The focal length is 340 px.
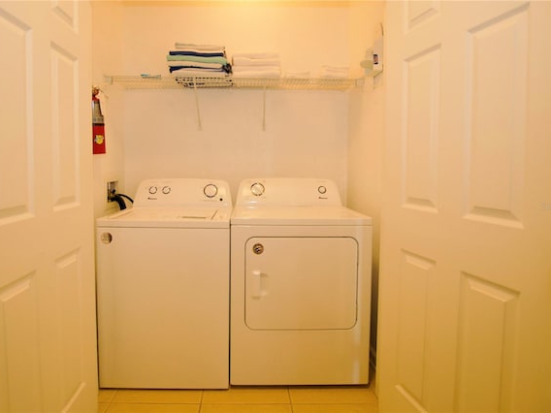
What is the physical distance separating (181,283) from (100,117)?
0.96 metres

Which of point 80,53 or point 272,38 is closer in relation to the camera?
point 80,53

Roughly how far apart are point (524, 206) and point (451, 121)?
1.10 feet

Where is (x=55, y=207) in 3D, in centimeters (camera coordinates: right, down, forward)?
(-72, 0, 110)

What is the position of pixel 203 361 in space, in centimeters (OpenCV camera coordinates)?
(-36, 76, 167)

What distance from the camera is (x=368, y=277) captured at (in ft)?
5.57

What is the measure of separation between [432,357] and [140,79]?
6.50 feet

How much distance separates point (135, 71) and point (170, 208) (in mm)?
1021

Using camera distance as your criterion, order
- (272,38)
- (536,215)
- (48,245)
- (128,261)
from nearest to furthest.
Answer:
(536,215) → (48,245) → (128,261) → (272,38)

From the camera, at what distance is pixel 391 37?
1345mm

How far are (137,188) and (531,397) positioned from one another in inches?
86.3

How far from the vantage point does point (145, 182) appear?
207cm

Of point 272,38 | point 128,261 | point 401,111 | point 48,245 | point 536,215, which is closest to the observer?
point 536,215

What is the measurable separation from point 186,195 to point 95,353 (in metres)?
0.95

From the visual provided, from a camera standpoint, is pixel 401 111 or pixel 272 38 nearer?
pixel 401 111

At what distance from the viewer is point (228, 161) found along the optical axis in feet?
7.67

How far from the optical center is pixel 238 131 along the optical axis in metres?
2.33

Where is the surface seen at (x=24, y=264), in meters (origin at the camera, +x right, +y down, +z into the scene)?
(-0.71, 0.16, 0.94)

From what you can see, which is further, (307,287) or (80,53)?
(307,287)

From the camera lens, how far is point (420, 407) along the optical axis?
1.23 meters

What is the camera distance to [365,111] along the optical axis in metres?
2.06

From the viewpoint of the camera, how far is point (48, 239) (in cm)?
105

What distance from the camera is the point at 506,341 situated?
91cm
